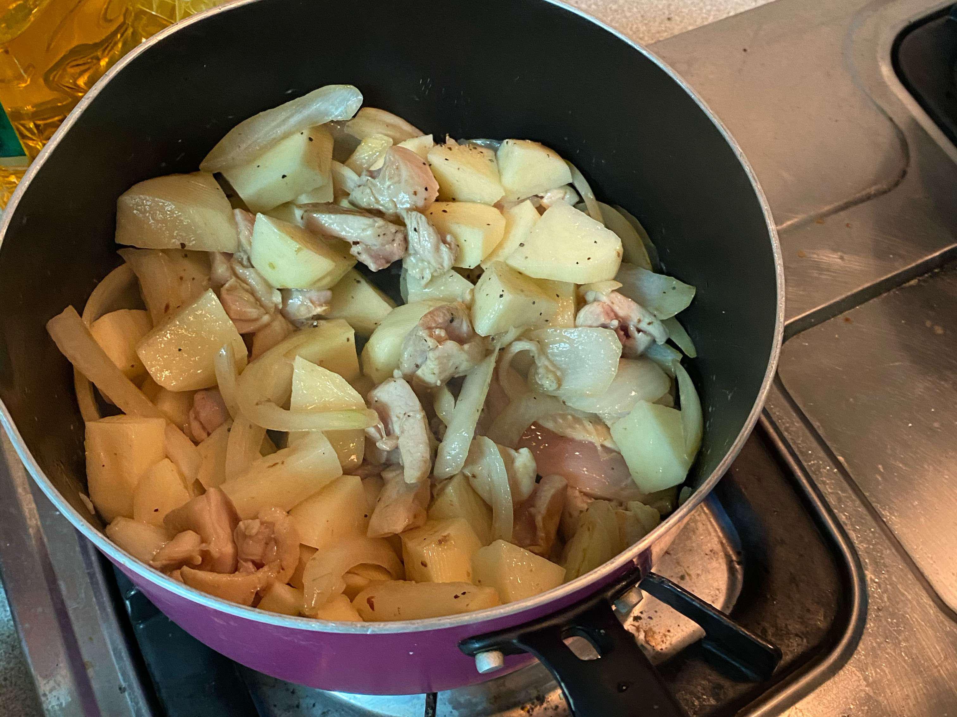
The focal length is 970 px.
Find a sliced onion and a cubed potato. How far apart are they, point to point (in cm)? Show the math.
Sliced onion: at (281, 124), depth ≈ 31.5 cm
Cubed potato: at (421, 599), depth ≈ 24.1 cm
Difference across the image ≈ 14.5 cm
Depth difference = 31.5 - 24.1 = 7.4 cm
Total distance = sqrt(difference across the image^2 + depth difference^2) = sqrt(14.5^2 + 7.4^2) = 16.3 cm
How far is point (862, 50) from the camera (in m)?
0.401
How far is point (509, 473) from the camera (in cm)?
28.6
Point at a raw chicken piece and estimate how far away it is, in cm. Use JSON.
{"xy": [581, 463], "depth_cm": 30.2}
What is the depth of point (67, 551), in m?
0.292
